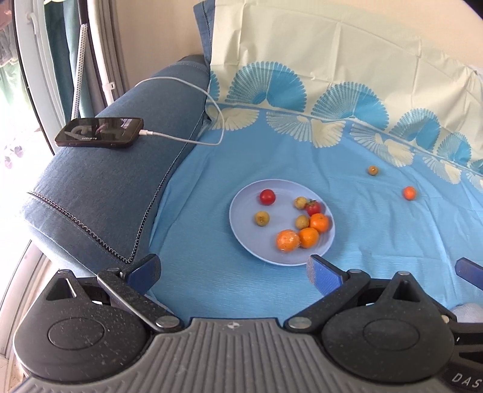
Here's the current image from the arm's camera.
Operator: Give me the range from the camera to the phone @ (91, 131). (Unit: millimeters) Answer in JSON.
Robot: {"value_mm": 307}
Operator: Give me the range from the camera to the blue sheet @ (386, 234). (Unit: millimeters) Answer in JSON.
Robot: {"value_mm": 395}
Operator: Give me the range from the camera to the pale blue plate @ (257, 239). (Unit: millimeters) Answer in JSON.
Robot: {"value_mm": 383}
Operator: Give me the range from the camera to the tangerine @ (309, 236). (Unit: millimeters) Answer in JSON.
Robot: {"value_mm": 362}
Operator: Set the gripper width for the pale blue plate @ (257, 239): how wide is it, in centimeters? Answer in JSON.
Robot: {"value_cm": 19.6}
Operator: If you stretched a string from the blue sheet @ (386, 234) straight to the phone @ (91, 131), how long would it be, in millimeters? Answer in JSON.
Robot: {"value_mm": 597}
